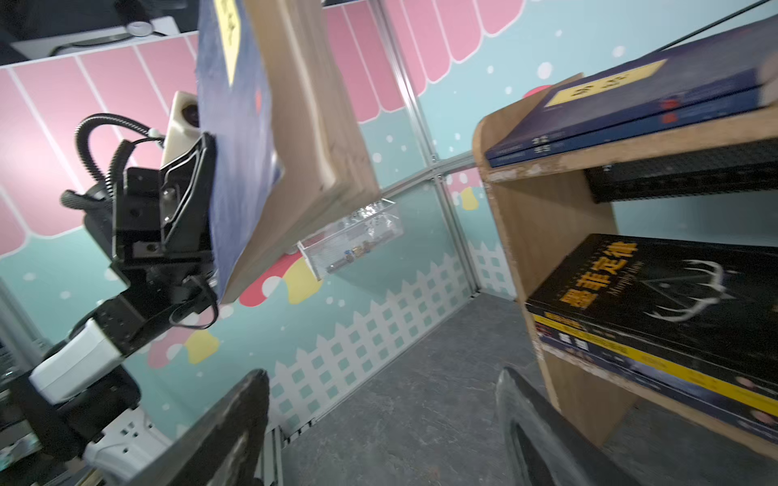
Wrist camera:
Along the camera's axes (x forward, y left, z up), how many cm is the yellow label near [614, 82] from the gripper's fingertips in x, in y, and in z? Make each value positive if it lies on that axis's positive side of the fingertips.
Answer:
[16.5, -22.3, 18.6]
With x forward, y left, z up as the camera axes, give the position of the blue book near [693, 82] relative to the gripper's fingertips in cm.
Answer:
[6.9, -18.9, 13.6]
